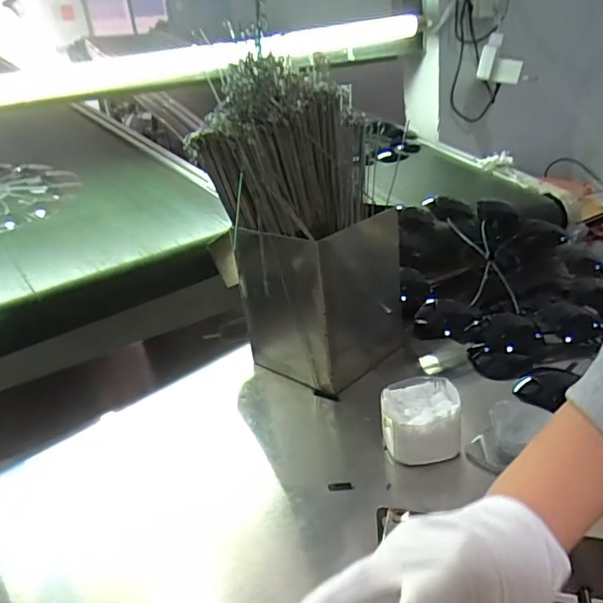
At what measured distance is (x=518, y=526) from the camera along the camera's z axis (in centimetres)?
28.2

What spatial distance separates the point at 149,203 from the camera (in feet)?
3.069

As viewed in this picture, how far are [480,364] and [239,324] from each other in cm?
36.4

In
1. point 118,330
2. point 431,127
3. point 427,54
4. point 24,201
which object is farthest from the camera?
point 431,127

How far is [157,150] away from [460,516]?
0.978m

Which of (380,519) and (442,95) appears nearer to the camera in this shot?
(380,519)

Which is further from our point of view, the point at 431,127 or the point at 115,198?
the point at 431,127

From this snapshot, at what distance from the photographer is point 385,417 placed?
52.3 centimetres

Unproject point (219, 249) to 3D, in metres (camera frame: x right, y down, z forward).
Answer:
(-0.115, -0.072, 0.737)

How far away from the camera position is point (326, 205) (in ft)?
2.075

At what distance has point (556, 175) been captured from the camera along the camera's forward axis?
56.00 inches

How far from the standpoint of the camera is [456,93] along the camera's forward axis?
55.73 inches

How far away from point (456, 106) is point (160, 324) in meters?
1.050

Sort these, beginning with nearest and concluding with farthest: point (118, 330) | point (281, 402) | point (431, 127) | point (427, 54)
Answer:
point (281, 402)
point (118, 330)
point (427, 54)
point (431, 127)

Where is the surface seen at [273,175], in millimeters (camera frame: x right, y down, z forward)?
(-29, -132, 549)

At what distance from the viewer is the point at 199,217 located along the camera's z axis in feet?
2.749

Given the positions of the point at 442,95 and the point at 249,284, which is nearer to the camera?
the point at 249,284

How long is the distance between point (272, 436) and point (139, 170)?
71.4cm

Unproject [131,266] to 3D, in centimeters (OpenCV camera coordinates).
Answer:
(-24.0, -5.0, 74.2)

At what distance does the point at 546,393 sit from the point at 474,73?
3.543ft

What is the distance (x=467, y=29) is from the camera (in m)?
1.394

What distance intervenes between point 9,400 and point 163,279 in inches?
10.38

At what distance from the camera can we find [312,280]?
62.2cm
